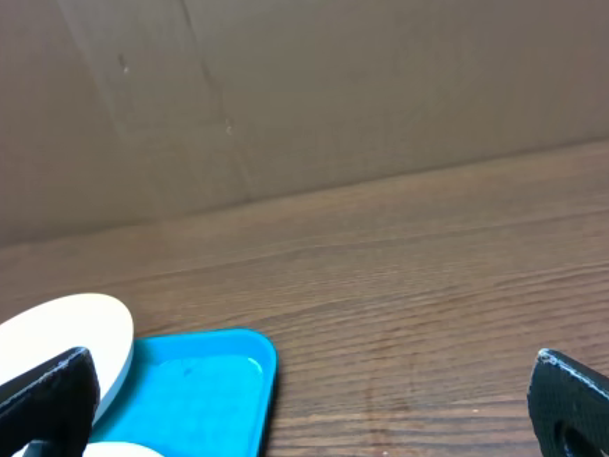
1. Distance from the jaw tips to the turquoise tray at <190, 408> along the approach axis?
The turquoise tray at <190, 408> is 16.6 cm ahead.
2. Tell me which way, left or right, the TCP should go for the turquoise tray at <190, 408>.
Left, that's it.
